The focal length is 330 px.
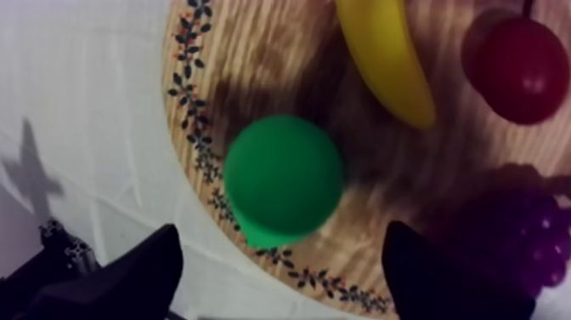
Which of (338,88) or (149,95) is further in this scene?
(149,95)

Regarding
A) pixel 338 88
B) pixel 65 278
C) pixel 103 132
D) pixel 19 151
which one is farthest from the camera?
pixel 19 151

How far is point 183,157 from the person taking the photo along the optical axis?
0.22m

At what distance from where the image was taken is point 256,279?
0.862 feet

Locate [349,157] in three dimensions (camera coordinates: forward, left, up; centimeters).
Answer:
(19.3, -3.2, 0.3)

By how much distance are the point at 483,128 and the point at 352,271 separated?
12.8cm

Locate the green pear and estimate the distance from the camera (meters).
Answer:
[284, 179], 0.153 meters

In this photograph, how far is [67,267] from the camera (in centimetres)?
32.7

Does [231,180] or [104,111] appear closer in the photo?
[231,180]

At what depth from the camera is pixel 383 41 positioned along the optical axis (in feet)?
0.43

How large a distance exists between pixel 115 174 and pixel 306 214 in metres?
0.21

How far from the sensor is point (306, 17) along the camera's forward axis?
171 millimetres

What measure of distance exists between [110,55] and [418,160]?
0.24 metres

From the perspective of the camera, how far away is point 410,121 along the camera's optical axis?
15.5 cm

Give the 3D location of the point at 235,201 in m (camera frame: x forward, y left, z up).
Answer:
(0.164, 0.030, -0.020)

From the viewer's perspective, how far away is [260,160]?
0.511 feet

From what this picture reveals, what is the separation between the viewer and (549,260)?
0.425ft

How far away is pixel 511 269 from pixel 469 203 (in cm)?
4.5
